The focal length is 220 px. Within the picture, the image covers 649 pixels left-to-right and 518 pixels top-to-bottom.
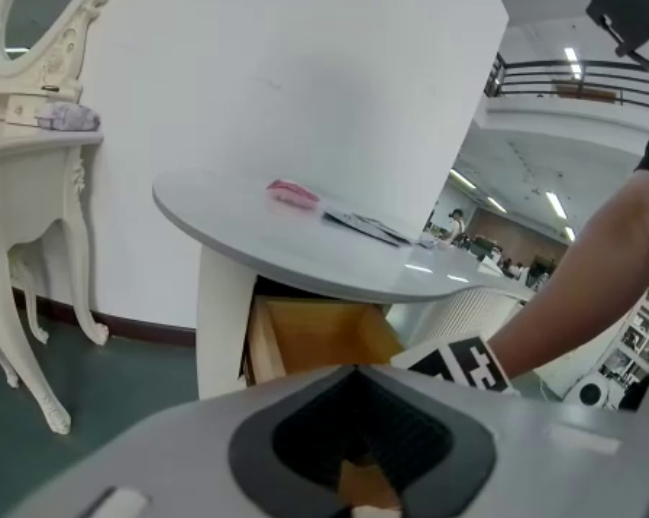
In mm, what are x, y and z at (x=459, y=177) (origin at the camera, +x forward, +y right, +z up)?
(4272, 3059, 1924)

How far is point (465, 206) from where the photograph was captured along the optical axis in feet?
15.961

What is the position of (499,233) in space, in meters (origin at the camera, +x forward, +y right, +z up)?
(4.771, 4.662, 0.719)

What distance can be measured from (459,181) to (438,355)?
18.391ft

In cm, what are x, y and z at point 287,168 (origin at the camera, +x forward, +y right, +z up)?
(67.5, -12.2, 28.8)

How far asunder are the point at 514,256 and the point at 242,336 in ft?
21.423

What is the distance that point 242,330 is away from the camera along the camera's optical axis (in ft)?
0.988

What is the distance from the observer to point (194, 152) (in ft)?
1.881

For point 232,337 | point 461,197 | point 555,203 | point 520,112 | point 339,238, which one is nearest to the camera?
point 339,238

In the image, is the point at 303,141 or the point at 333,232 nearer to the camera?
the point at 333,232

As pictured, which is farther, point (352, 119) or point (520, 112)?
point (520, 112)

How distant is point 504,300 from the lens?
0.600 metres

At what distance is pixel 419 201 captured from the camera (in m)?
0.877

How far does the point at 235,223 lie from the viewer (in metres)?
0.201

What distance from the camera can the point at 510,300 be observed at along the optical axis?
598 mm

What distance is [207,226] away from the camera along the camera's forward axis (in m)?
0.174

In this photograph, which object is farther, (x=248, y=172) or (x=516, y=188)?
(x=516, y=188)

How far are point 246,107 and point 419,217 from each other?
787mm

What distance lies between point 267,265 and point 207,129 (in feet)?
2.053

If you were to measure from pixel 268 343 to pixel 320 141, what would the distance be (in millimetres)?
635

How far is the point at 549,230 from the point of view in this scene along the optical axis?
3.815m

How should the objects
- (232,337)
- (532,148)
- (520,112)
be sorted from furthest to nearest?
(532,148) → (520,112) → (232,337)

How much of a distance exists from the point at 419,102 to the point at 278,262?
2.859 ft
